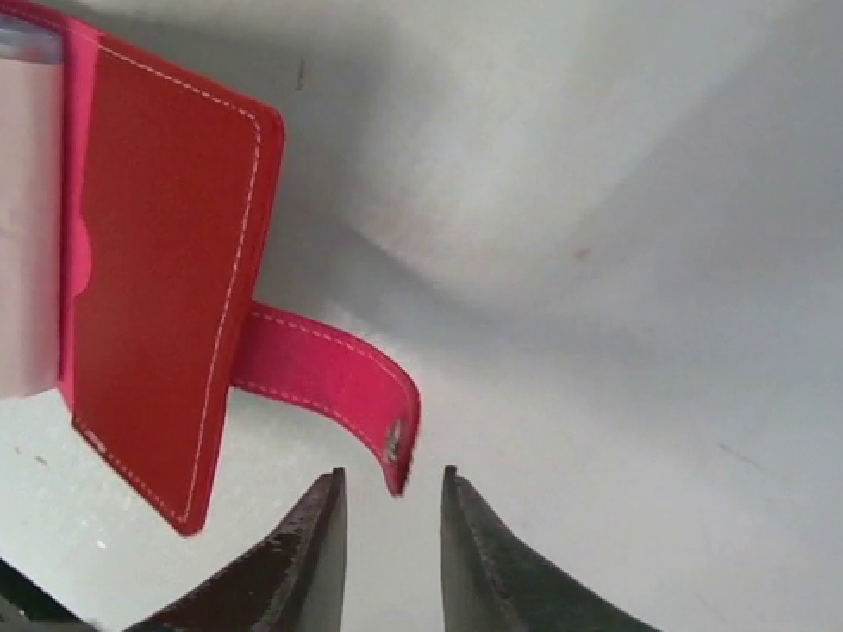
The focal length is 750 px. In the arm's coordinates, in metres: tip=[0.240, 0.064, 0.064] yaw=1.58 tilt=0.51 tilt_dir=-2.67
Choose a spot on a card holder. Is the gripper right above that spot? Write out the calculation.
Card holder: pixel (171, 338)
Going straight down, the gripper lands at: (402, 465)
Offset right in the picture ≈ -0.056 m
Offset up in the picture ≈ 0.021 m
Picture right, in the arm's axes = (cos(yaw), sin(yaw)) = (cos(1.58), sin(1.58)) = (-0.009, 1.000)
Picture up, in the arm's axes = (-sin(yaw), cos(yaw)) = (-1.000, -0.009)
Move = offset right * picture right + offset up * picture up = -0.056 * (-0.009, 1.000) + 0.021 * (-1.000, -0.009) = (-0.020, -0.056) m
Target = tip + move = (0.240, 0.064) + (-0.020, -0.056) = (0.220, 0.008) m
Length of the move = sqrt((-0.020)^2 + (-0.056)^2) = 0.059 m
Lined up (within 0.02 m)? 0.059 >= 0.02, so no
